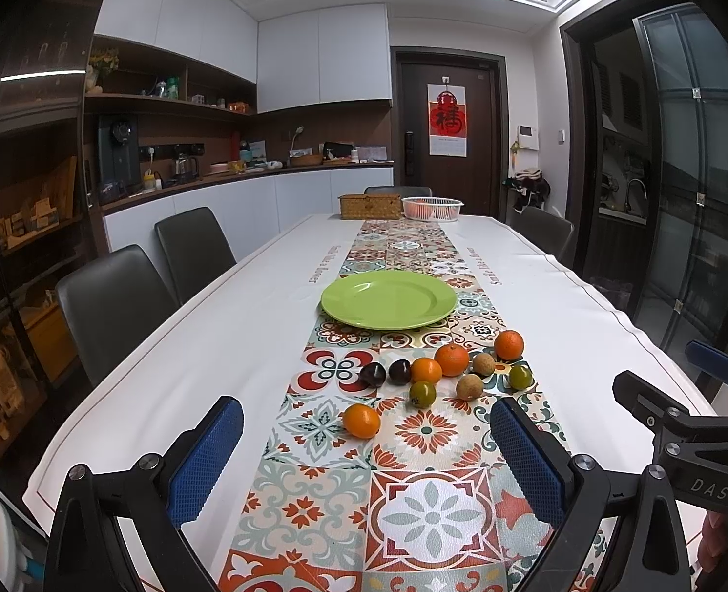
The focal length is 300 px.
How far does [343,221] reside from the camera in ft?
3.996

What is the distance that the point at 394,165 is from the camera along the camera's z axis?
2.187 m

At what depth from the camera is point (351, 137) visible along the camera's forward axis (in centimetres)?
218.0

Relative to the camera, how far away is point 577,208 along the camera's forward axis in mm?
1633

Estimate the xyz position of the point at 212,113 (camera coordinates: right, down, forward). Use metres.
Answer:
(-1.026, -1.256, 1.576)

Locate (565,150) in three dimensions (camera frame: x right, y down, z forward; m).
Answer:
(1.423, -1.066, 1.603)

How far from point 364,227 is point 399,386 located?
83.0 cm

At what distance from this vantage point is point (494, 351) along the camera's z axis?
363 millimetres

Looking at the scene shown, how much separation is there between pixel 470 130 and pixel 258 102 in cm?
176.3

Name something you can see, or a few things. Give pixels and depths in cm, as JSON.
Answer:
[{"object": "wicker box", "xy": [370, 206], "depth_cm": 121.1}, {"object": "empty green plate", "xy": [388, 299], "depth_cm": 50.2}, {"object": "white basket", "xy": [432, 208], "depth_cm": 114.0}]

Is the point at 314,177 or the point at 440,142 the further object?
the point at 440,142

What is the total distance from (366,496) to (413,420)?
3.68 inches

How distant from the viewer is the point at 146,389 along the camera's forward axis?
12.02 inches

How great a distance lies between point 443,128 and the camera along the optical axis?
224.2 centimetres

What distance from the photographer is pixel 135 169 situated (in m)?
1.091

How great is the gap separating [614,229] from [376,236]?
2010mm

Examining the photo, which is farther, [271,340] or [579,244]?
[579,244]

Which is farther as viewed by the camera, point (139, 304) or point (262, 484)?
point (139, 304)
